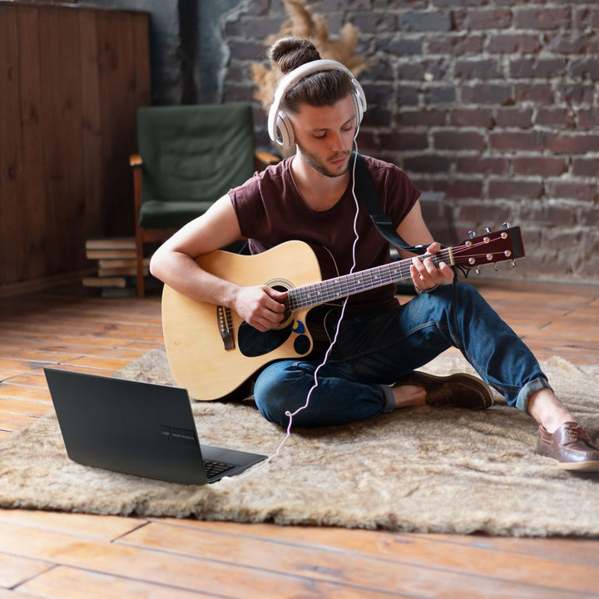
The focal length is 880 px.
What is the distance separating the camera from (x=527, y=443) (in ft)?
6.72

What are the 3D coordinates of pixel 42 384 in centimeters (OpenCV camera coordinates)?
(-78, 26, 267)

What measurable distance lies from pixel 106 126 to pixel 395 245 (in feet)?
9.20

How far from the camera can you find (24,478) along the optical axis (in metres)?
1.88

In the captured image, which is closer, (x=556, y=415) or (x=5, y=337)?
(x=556, y=415)

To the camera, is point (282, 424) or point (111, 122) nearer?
point (282, 424)

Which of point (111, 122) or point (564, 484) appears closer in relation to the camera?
point (564, 484)

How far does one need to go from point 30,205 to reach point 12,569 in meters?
2.84

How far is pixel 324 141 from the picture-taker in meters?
2.13

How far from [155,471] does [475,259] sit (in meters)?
0.83

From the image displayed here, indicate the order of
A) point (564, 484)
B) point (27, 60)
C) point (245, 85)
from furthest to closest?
point (245, 85) > point (27, 60) > point (564, 484)

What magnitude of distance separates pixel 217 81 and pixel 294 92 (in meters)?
2.79

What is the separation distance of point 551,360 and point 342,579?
159 cm

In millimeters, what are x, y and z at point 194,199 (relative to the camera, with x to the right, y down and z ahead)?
(-514, -490, 4277)

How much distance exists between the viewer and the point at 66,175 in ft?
14.1

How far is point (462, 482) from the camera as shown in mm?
1818

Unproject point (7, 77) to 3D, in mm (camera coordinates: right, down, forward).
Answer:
(-1300, -986, 3893)

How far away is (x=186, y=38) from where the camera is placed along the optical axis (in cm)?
474

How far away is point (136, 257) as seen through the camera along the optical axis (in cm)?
412

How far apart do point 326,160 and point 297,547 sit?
980mm

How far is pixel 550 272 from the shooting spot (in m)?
4.28

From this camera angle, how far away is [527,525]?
1604mm

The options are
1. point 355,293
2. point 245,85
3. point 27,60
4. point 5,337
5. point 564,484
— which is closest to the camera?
point 564,484
